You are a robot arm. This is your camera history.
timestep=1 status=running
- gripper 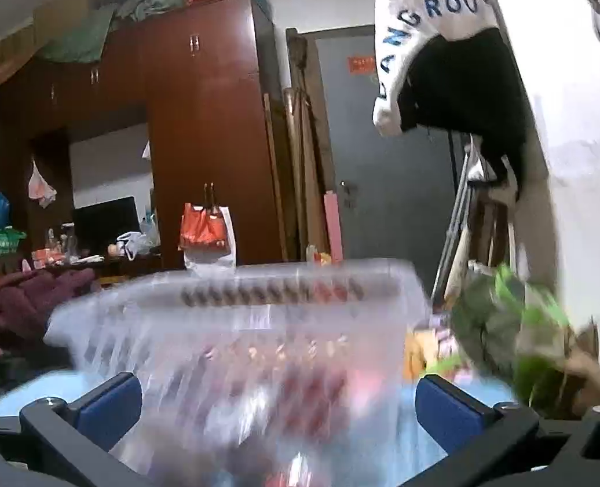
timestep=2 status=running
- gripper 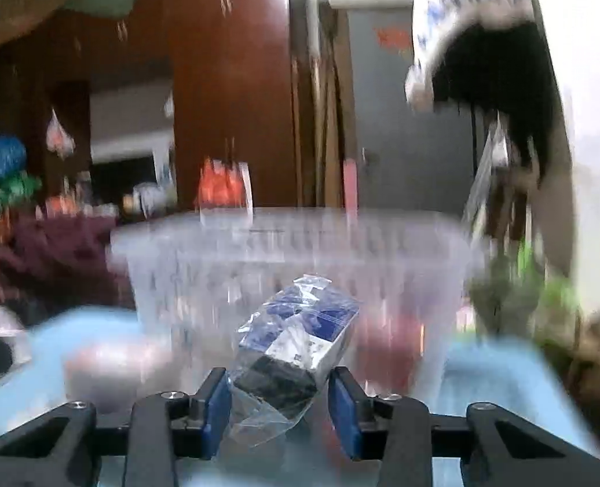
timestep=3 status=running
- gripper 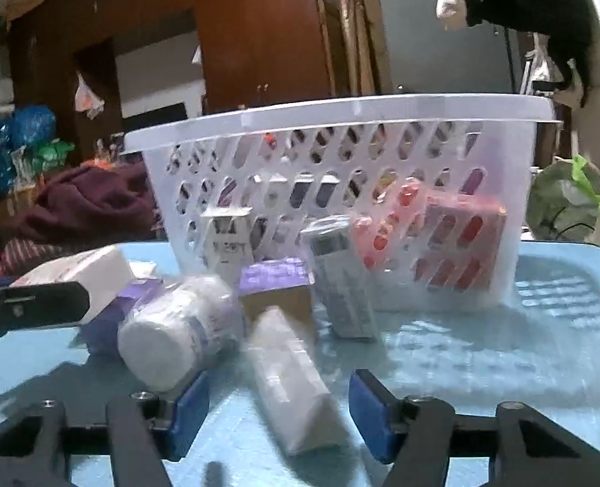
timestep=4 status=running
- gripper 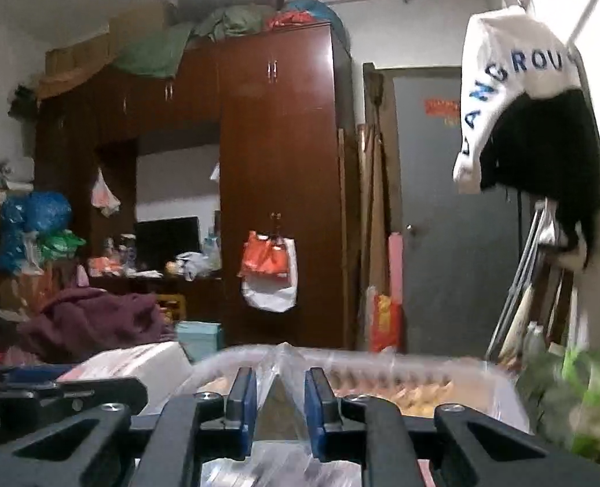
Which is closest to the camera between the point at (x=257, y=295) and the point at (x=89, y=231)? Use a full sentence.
Of the point at (x=257, y=295) and the point at (x=89, y=231), the shallower in depth is the point at (x=257, y=295).
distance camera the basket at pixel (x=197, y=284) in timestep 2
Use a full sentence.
The camera depth at the basket at pixel (x=197, y=284) in timestep 2 is 0.31 metres.
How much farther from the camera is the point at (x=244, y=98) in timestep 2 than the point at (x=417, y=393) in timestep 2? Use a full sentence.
The depth gap between the point at (x=417, y=393) in timestep 2 and the farther point at (x=244, y=98) in timestep 2 is 2.23 metres.
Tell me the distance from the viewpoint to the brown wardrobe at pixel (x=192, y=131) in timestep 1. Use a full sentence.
Relative to the camera, the brown wardrobe at pixel (x=192, y=131) in timestep 1 sits at a depth of 2.59 metres.
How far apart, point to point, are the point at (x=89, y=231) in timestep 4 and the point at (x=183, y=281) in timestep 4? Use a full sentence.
Going straight from the point at (x=89, y=231) in timestep 4 to the point at (x=183, y=281) in timestep 4 covers 0.99 metres.
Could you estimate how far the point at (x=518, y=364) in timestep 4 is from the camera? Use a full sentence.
From the lens, the point at (x=518, y=364) in timestep 4 is about 1.54 metres away.
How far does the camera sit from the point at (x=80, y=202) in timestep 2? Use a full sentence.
The point at (x=80, y=202) in timestep 2 lies at roughly 3.08 metres from the camera.
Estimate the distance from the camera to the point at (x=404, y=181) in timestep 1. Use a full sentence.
The camera is separated from the point at (x=404, y=181) in timestep 1 by 2.73 metres.
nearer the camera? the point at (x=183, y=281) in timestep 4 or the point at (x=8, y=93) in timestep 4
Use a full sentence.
The point at (x=183, y=281) in timestep 4 and the point at (x=8, y=93) in timestep 4 differ in depth, and the closer of them is the point at (x=183, y=281) in timestep 4.
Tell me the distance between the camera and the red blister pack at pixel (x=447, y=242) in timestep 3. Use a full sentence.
In camera coordinates, the red blister pack at pixel (x=447, y=242) in timestep 3 has a depth of 0.24 metres.
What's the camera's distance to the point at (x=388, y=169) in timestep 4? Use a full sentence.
The camera depth at the point at (x=388, y=169) in timestep 4 is 2.86 metres.
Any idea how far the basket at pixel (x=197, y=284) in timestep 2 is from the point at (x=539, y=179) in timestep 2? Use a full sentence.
The straight-line distance between the basket at pixel (x=197, y=284) in timestep 2 and the point at (x=539, y=179) in timestep 2 is 1.39 metres.
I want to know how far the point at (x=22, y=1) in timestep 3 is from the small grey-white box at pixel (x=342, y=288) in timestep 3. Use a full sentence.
distance from the point at (x=22, y=1) in timestep 3 to the small grey-white box at pixel (x=342, y=288) in timestep 3 is roughly 4.17 metres
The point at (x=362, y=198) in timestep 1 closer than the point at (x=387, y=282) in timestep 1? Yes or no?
No
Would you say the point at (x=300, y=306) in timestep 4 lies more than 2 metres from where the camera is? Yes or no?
Yes
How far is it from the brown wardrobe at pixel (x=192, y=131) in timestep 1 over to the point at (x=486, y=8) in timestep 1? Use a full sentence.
The vector from the brown wardrobe at pixel (x=192, y=131) in timestep 1 to the point at (x=486, y=8) in timestep 1 has a length of 1.90 metres.
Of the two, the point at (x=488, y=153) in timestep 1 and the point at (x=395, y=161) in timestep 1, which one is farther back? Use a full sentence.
Ranking the point at (x=488, y=153) in timestep 1 and the point at (x=395, y=161) in timestep 1 by depth, the farther comes out as the point at (x=395, y=161) in timestep 1.
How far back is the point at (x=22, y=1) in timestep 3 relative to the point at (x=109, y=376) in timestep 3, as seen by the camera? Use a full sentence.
The point at (x=22, y=1) in timestep 3 sits deeper in the scene than the point at (x=109, y=376) in timestep 3, by 2.58 metres.
